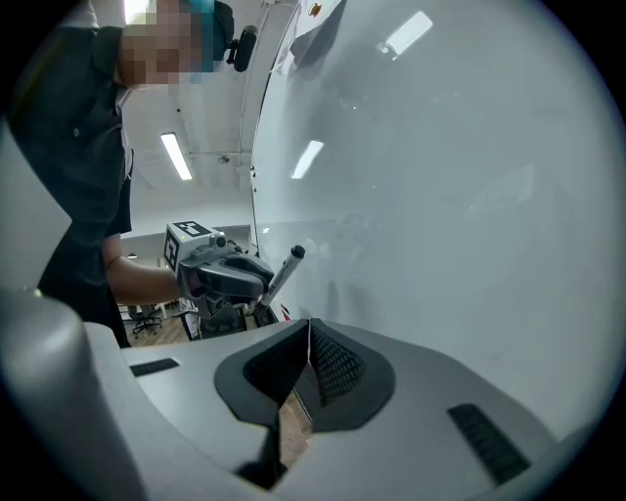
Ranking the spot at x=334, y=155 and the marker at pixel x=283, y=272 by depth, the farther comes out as the marker at pixel x=283, y=272.
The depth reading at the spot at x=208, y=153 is 207 centimeters.
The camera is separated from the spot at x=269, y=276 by 20 centimeters.
